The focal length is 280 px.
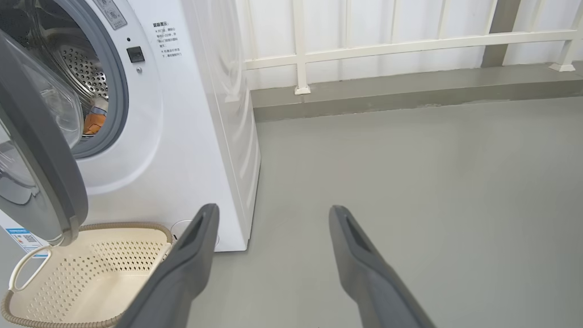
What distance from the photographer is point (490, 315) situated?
0.472m

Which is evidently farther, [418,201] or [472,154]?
[472,154]

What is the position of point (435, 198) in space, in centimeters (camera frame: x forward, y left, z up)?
(71.8, -35.3, -8.7)

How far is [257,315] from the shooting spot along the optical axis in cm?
49.5

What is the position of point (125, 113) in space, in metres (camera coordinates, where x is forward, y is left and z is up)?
(0.440, 0.277, 0.085)

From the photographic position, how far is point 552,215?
643 millimetres

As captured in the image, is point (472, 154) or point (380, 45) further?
point (380, 45)

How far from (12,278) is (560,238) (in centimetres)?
105.6

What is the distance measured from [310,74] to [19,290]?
1187 mm

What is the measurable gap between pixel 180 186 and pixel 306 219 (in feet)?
1.064

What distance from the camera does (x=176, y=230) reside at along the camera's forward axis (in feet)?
1.830

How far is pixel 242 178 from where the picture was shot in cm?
60.7

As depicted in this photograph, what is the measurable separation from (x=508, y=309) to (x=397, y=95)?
2.772 ft

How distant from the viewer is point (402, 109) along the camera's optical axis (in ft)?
3.864

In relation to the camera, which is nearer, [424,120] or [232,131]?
[232,131]

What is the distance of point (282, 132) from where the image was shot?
111.1 cm

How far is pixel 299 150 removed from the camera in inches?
38.80

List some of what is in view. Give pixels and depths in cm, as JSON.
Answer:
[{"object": "blue label sticker", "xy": [22, 239], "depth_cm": 58.0}, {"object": "white railing", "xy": [413, 43], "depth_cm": 112.9}]
